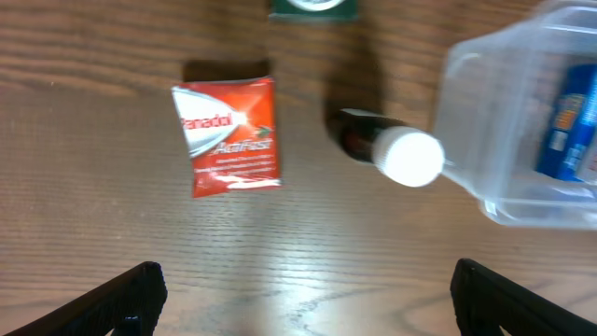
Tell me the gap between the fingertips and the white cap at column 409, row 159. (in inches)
4 inches.
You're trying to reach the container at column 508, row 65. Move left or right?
Right.
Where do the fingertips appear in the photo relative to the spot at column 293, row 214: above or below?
Below.
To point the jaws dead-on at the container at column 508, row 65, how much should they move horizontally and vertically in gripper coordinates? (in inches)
5 inches to the right, then 2 inches up.
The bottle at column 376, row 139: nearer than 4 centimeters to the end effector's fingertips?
No.
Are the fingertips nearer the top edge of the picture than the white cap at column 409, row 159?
No.
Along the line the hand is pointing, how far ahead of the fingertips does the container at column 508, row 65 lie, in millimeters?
117 millimeters.
